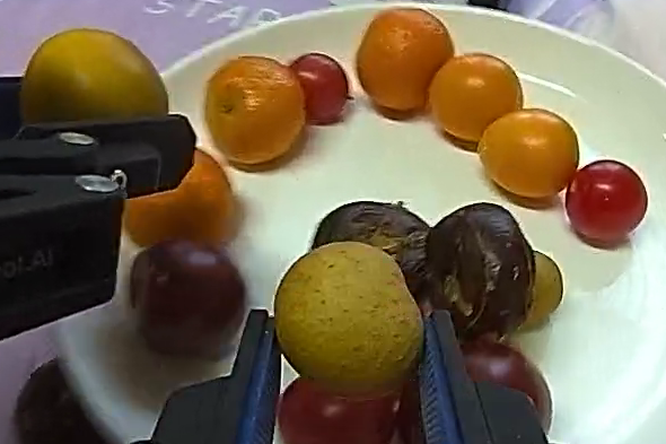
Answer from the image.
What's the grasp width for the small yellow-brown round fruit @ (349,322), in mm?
approx. 24 millimetres
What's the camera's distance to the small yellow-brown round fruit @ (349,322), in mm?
approx. 108 millimetres
